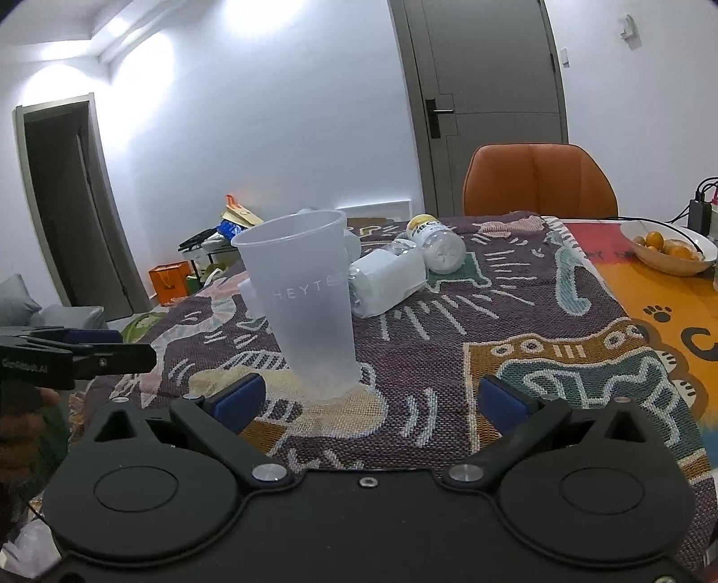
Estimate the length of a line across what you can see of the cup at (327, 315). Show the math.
Actual size ≈ 16.1 cm
Endpoints: (282, 217), (357, 380)
Size in the image = √((357 - 282)² + (380 - 217)²) = 179 px
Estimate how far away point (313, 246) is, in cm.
21.7
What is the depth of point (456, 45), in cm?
142.7
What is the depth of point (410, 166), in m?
1.826
